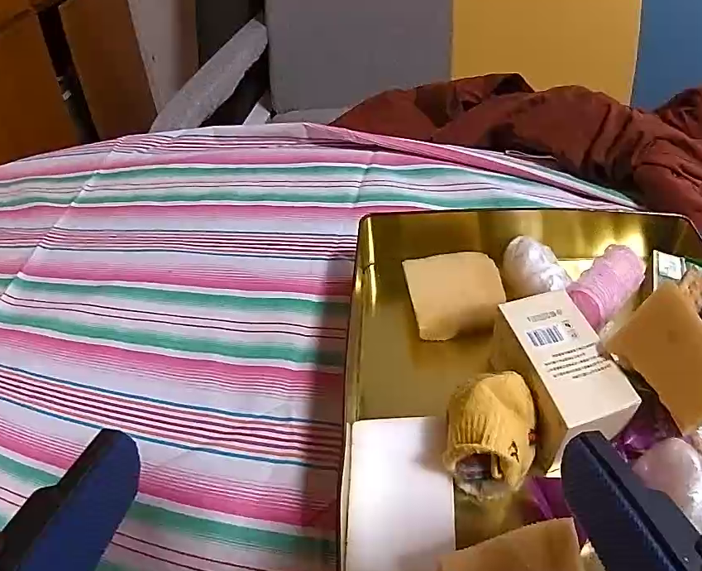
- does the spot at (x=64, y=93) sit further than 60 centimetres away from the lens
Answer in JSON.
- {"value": true}
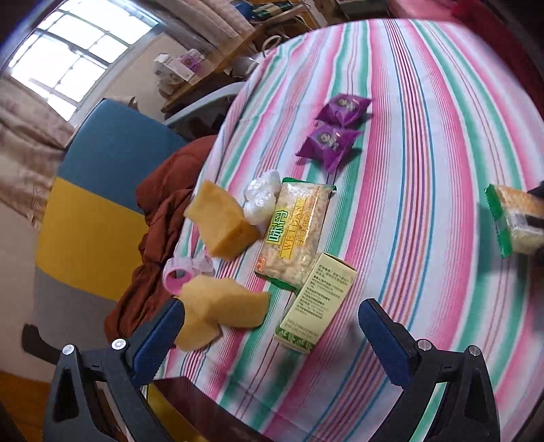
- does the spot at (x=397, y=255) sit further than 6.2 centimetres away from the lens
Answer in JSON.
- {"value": true}
